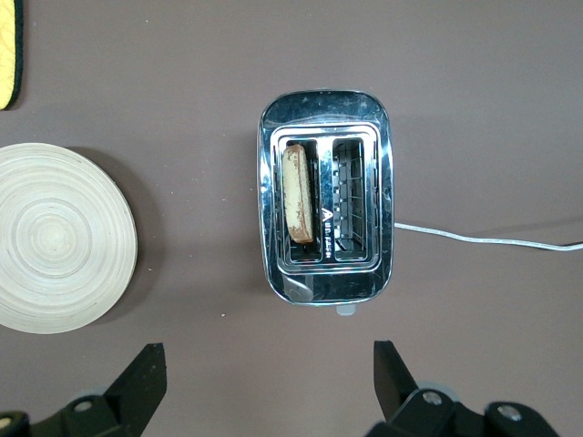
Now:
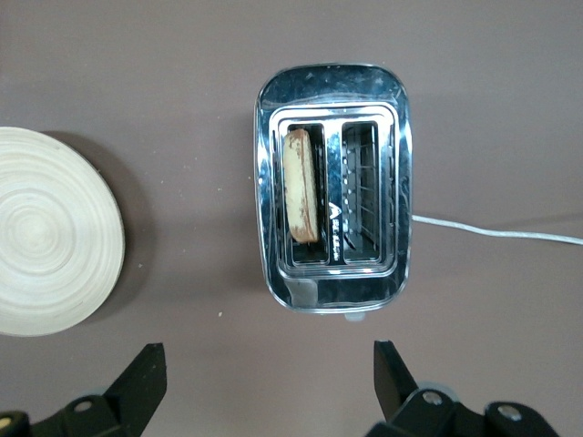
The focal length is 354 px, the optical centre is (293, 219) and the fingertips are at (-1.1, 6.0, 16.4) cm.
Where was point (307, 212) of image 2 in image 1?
[303, 214]
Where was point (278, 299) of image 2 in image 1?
[277, 294]
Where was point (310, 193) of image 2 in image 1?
[305, 199]
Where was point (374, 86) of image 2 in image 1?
[360, 108]
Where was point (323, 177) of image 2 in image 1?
[317, 187]
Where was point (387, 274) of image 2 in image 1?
[373, 269]
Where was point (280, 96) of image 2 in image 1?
[279, 116]
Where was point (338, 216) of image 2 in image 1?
[329, 219]
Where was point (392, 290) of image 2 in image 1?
[378, 286]
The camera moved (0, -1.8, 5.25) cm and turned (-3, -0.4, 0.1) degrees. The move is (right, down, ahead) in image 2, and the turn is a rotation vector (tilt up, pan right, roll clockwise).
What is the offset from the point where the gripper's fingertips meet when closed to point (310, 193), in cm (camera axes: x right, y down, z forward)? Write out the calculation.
Match in image 1: (305, 199)
Lens distortion: small
With the camera's turn undone = (305, 199) rotated by (3, 0.4, -0.1) degrees = (307, 180)
Shift in y = 180 − 193 = -13 px
Pixels from centre = 180 − 219 = -39 px
Depth = (focal length × move down − pixels from centre × move ahead) / shift = (354 × (-1.8) − (-39) × 5.25) / (-13) = (-637.2 − (-204.75)) / (-13) = -432.45 / (-13) = 33.3 cm
Right of the camera = (x − centre x) × depth / focal length = (310 − 293) × 33.3 / 354 = 1.6 cm
Down from the camera = (y − centre y) × depth / focal length = (193 − 219) × 33.3 / 354 = -2.4 cm
From the fingertips = (right, down, depth) − fingertips = (1.6, -2.4, 33.3) − (-1.1, 6.0, 16.4) = (2.7, -8.4, 16.9) cm
Would closing now pinch that exact spot? no
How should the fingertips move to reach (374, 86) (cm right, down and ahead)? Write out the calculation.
Match in image 1: (360, 108)
Lens distortion: small, but the parallax is too slight for a reliable depth
Depth ≈ 32.8 cm
Right of the camera ≈ 7.6 cm
Down from the camera ≈ -12.5 cm
From the fingertips = (right, down, depth) − fingertips = (7.6, -12.5, 32.8) − (-1.1, 6.0, 16.4) = (8.7, -18.5, 16.4) cm
Would closing now pinch that exact spot? no
